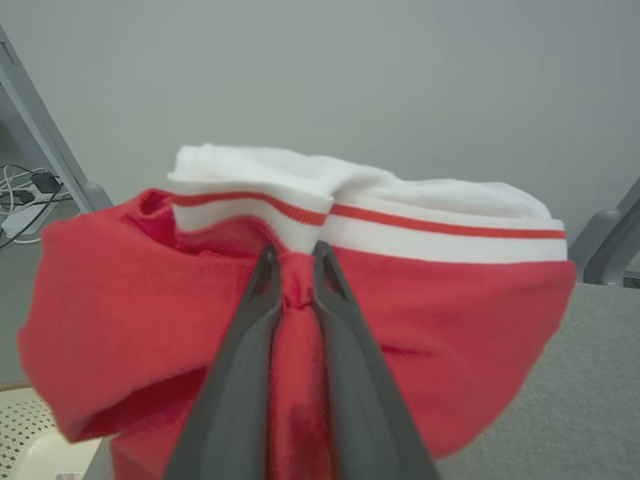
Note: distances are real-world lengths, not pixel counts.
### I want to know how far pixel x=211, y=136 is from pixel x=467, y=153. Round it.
0.44 m

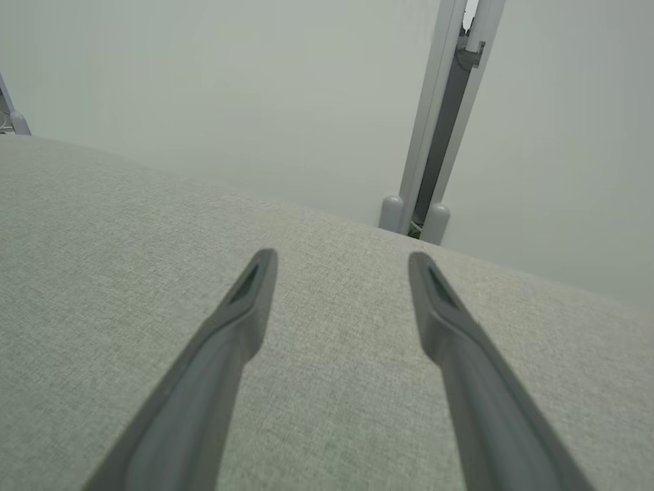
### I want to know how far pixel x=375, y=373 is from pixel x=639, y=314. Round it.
0.24 m

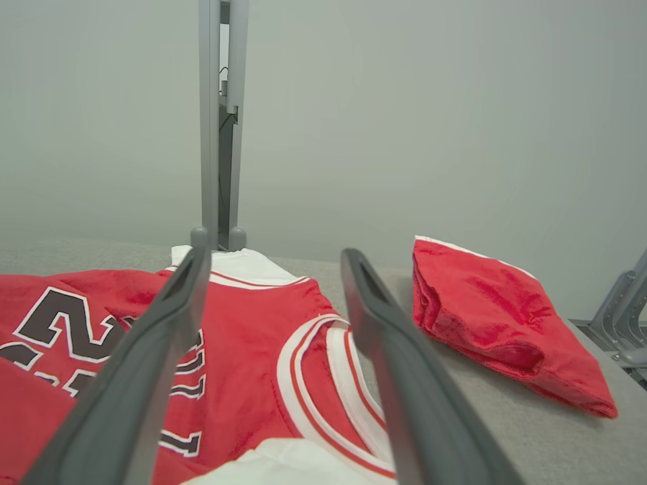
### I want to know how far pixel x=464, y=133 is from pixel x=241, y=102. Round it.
0.44 m

